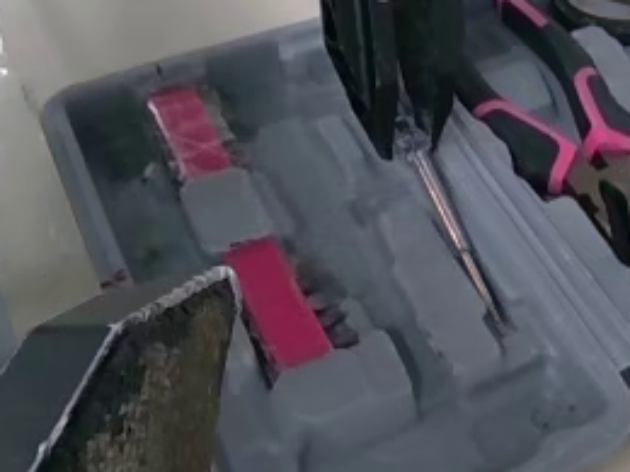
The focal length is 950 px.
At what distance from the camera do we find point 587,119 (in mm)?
314

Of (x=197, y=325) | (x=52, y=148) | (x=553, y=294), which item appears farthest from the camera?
(x=52, y=148)

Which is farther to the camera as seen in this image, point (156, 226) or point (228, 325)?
point (156, 226)

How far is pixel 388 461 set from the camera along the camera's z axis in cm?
25.2

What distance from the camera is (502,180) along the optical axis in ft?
0.988

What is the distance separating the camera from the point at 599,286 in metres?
0.273

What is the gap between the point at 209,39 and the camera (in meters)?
0.396

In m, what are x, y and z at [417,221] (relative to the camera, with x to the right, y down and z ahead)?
(0.033, -0.005, 0.301)

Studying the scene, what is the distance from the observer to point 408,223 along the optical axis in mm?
300

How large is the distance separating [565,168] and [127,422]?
0.248 meters

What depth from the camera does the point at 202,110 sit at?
334mm

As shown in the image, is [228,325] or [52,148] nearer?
[228,325]

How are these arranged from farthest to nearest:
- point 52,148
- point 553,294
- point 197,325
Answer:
point 52,148
point 553,294
point 197,325

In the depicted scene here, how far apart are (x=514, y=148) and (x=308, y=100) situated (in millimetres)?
79

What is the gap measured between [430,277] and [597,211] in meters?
0.059

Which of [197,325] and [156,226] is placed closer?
[197,325]

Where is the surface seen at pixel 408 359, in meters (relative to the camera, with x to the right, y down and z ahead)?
(0.027, 0.035, 0.271)

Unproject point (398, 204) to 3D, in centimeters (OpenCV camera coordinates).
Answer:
(2.8, -1.0, 30.9)

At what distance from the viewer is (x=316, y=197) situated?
0.315m

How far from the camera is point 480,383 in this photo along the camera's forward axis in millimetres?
262

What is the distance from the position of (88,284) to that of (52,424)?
0.842 ft

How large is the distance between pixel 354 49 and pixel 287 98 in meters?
0.058

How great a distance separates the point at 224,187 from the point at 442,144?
72 millimetres
